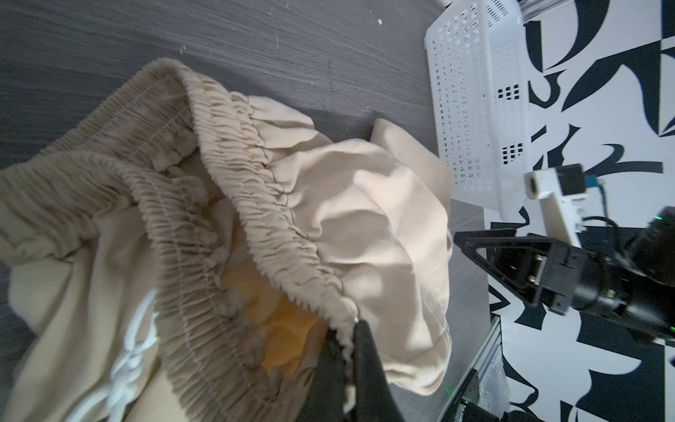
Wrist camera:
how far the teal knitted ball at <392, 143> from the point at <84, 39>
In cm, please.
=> not in frame
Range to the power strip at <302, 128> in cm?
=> power strip not visible
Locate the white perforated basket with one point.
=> <475, 109>
